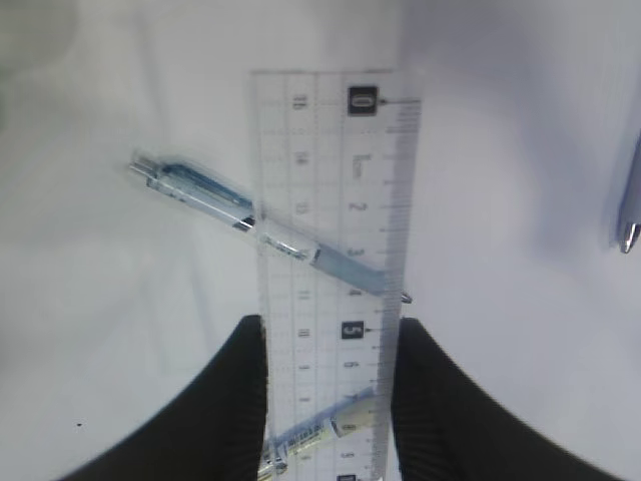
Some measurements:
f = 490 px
Input: Report the depth value at pixel x=422, y=263. Don't use digits.
Output: twenty-five centimetres
Input: Looking at this photo, what's the depth of pixel x=285, y=467? Don't use digits.
Output: fourteen centimetres
Input: what depth is pixel x=531, y=445 at
Don't use digits.
Output: seven centimetres
Input: What's the distance from my viewpoint to pixel x=513, y=397? Don't use digits.
Output: twenty-seven centimetres
Input: Estimate the camera's range to pixel x=172, y=282. Don't use digits.
Output: twenty-four centimetres
Input: Pixel x=3, y=91: less than 50 centimetres from camera? Reply YES or NO.
Output: YES
Input: the depth at pixel x=107, y=243? Don't use digits.
Output: twenty-four centimetres
